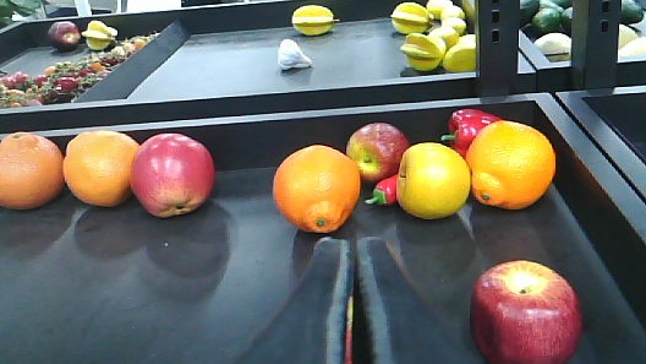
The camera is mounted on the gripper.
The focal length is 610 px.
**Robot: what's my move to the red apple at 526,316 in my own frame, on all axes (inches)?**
right: 4.9 inches, down: 8.0 inches and forward: 9.9 inches

